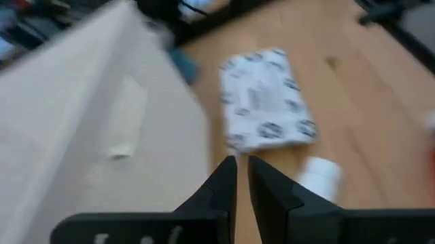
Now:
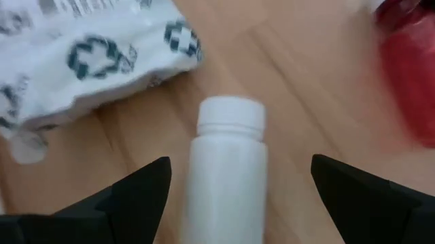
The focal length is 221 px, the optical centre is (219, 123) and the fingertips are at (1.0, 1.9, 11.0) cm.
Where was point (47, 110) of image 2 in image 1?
[250, 146]
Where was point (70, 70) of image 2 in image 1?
[259, 133]
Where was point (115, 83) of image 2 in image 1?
[275, 141]
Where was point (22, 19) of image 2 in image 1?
[247, 111]
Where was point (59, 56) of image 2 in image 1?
[256, 127]
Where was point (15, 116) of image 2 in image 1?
[241, 145]
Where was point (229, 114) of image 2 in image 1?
[320, 166]
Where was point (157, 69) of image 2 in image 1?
[294, 140]
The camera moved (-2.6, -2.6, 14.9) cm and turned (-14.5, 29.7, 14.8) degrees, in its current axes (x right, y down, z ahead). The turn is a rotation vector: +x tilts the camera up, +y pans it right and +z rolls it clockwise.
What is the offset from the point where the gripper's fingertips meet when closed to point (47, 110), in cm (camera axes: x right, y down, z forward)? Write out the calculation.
Same point in image 1: (250, 146)
Lens distortion: small
Without the rotation = (250, 146) rotated by (14.5, -29.7, -14.8) degrees = (129, 95)
Shift in x = 129 - 47 = 82 px
Pixels from centre = 129 - 219 = -90 px
Depth = (focal length × move right - pixels from centre × move ahead) / shift = (221 × (-2.6) - (-90) × 14.9) / 82 = (-574.6 - (-1341)) / 82 = 766.4 / 82 = 9.3 cm
Right of the camera = (x - centre x) × depth / focal length = (47 - 219) × 9.3 / 221 = -7.2 cm
Down from the camera = (y - centre y) × depth / focal length = (110 - 123) × 9.3 / 221 = -0.5 cm
From the fingertips = (right, down, depth) - fingertips = (-7.2, -0.5, 9.3) - (1.0, 1.9, 11.0) = (-8.2, -2.4, -1.7) cm
Is that point where the fingertips would close? no
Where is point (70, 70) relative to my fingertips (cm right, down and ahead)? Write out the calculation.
Same point in image 1: (259, 133)
Lens distortion: small
Without the rotation = (259, 133) rotated by (14.5, -29.7, -14.8) degrees = (135, 79)
Shift in x = 135 - 70 = 65 px
Pixels from centre = 135 - 219 = -84 px
Depth = (focal length × move right - pixels from centre × move ahead) / shift = (221 × (-2.6) - (-84) × 14.9) / 65 = (-574.6 - (-1251.6)) / 65 = 677 / 65 = 10.4 cm
Right of the camera = (x - centre x) × depth / focal length = (70 - 219) × 10.4 / 221 = -7.0 cm
Down from the camera = (y - centre y) × depth / focal length = (70 - 123) × 10.4 / 221 = -2.5 cm
From the fingertips = (right, down, depth) - fingertips = (-7.0, -2.5, 10.4) - (1.0, 1.9, 11.0) = (-8.0, -4.4, -0.6) cm
Is that point where the fingertips would close? no
